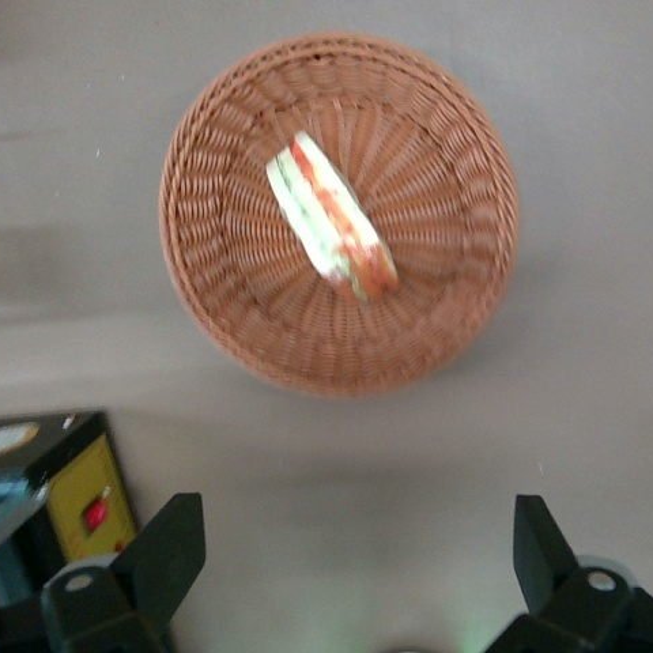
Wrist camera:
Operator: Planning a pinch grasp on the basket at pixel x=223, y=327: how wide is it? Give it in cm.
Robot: 29.1 cm
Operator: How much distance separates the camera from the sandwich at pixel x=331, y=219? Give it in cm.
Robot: 38.1 cm
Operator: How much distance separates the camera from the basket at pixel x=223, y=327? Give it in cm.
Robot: 46.2 cm
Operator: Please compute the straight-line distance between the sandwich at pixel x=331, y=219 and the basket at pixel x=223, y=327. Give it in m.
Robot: 0.153 m
